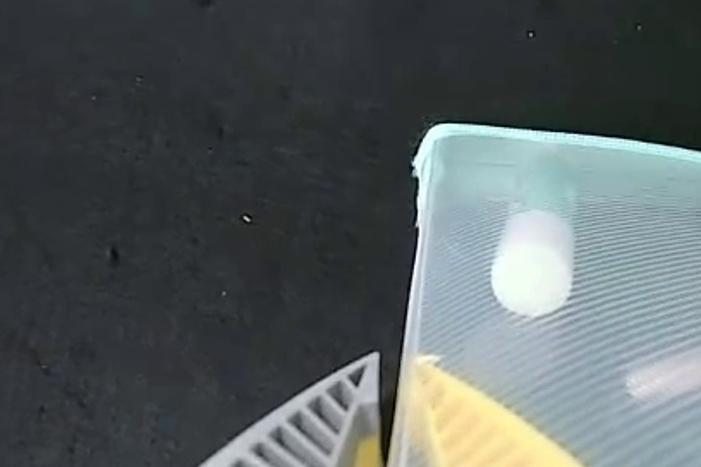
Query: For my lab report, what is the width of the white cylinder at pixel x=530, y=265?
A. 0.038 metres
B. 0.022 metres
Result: B.
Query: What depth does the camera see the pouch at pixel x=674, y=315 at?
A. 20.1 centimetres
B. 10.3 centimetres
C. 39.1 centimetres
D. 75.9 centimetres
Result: A.
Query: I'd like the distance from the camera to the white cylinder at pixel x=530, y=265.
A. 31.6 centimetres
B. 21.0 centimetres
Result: B.
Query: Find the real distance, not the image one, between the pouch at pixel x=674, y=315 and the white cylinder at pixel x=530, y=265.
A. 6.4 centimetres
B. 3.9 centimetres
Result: B.
